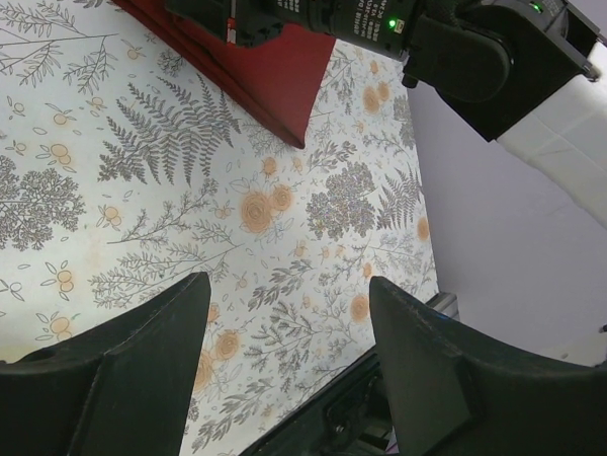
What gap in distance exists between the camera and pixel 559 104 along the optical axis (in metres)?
0.206

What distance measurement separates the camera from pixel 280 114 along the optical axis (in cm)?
45.3

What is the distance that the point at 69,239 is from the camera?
0.978ft

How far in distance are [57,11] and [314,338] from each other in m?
0.409

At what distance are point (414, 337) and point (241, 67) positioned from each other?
1.256 feet

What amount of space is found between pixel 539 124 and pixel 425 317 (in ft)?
0.557

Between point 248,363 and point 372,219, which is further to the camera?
point 372,219

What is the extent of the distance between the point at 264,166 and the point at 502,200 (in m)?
0.428

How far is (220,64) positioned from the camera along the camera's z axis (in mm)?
394

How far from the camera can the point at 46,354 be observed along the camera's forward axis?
0.074m

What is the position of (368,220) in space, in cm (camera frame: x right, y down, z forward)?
(9.4, -1.1, 57.8)

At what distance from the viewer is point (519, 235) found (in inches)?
25.81

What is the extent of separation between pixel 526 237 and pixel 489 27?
0.534 meters

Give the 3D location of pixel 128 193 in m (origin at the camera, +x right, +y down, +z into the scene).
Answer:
(-0.148, -0.030, 0.332)

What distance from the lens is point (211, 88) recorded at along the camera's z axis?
0.397 m

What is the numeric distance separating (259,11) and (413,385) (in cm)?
26.4

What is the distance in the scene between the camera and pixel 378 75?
2.005ft

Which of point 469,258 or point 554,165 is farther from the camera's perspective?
point 469,258

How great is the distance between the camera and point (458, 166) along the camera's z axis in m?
0.685

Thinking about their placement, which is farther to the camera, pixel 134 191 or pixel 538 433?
pixel 134 191

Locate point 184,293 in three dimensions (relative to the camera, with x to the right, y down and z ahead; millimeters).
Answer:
(-36, 20, 118)

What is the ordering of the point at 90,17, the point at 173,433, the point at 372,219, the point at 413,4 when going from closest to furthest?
the point at 173,433
the point at 413,4
the point at 90,17
the point at 372,219

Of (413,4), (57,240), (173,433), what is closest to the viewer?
(173,433)
